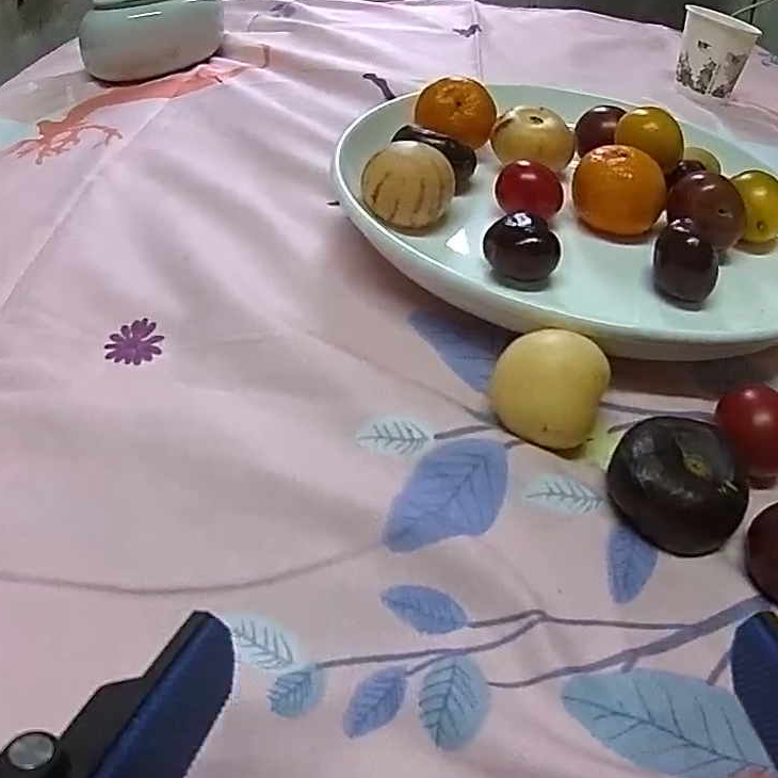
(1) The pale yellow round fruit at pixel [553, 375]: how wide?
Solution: The pale yellow round fruit at pixel [553, 375] is approximately 3.4 cm in width.
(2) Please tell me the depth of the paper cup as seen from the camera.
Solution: The distance from the camera to the paper cup comes out to 47.0 cm.
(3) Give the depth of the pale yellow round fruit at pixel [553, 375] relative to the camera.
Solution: From the look of it, the pale yellow round fruit at pixel [553, 375] is 20.1 cm from the camera.
